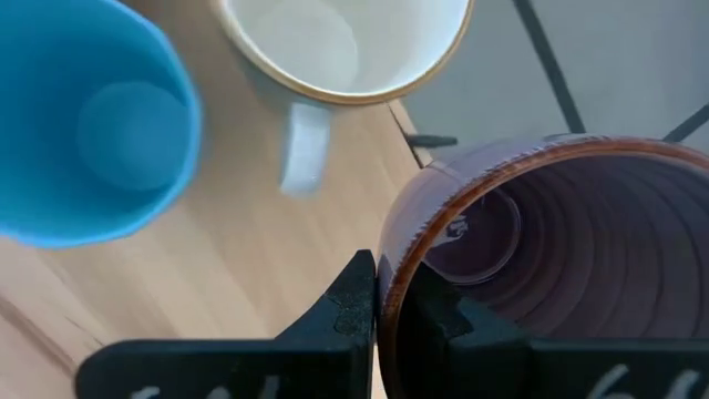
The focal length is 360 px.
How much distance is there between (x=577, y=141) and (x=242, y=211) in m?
0.342

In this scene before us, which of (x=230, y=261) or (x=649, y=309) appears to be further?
(x=230, y=261)

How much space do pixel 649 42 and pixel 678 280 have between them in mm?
1909

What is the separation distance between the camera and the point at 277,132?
1.237ft

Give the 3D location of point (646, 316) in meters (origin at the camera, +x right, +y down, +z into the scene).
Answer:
(0.096, 0.037, 0.114)

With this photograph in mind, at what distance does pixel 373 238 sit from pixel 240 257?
14.9cm

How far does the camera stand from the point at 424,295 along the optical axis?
2.97 inches

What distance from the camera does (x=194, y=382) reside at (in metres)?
0.035

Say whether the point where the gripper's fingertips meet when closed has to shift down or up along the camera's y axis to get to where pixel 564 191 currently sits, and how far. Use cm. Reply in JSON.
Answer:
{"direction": "up", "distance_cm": 2.2}

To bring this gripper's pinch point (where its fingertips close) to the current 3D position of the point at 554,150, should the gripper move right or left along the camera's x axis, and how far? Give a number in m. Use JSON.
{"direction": "right", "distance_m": 0.032}

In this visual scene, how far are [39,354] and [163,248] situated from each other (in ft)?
0.479

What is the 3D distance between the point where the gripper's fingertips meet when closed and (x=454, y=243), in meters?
0.059

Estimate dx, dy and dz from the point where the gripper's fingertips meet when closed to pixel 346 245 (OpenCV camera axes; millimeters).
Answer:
(-15, 32, 302)

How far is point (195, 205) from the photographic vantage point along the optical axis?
0.362 meters

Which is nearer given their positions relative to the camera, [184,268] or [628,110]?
[184,268]

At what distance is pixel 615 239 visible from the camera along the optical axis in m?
0.122

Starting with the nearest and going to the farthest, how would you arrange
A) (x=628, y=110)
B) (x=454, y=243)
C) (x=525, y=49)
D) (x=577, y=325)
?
(x=577, y=325)
(x=454, y=243)
(x=525, y=49)
(x=628, y=110)

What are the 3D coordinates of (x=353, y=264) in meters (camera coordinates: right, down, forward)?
(0.001, 0.016, 0.093)

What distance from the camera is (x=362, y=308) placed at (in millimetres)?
68

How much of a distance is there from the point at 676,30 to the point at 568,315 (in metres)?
2.043

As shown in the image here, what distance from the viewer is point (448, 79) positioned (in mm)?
1231

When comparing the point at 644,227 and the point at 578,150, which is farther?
the point at 644,227

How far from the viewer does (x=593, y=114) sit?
1.421 meters

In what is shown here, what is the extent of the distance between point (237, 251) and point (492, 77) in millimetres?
1208

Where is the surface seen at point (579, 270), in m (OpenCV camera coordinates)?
(0.085, 0.026, 0.131)

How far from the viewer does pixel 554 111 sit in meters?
1.368

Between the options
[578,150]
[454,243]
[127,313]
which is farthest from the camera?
[127,313]
